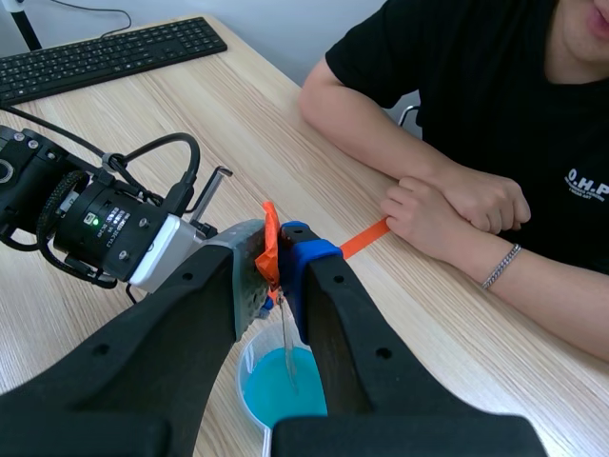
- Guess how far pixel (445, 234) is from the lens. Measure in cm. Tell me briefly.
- About 45.6 centimetres.
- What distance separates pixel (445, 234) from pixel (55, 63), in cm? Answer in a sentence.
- I'd say 69.3 centimetres.
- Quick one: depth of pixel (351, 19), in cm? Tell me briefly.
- Depth: 80.2 centimetres.
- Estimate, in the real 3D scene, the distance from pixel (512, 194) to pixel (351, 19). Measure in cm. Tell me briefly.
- 55.3 centimetres or so.
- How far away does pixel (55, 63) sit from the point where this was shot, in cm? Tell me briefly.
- Close to 63.2 centimetres.
